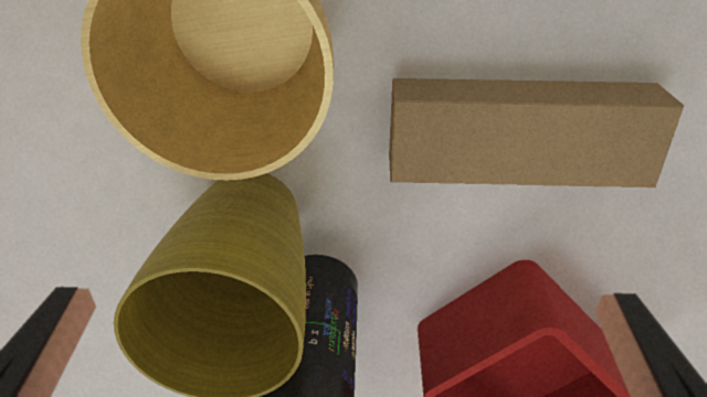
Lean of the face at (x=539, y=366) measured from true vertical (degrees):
90
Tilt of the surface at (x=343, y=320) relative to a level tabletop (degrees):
90
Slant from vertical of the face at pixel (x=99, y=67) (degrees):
2
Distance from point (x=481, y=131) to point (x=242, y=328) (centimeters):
17
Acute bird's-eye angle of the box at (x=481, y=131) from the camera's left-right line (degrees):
0
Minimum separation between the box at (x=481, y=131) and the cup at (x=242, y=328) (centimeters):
6
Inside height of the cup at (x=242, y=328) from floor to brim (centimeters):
11
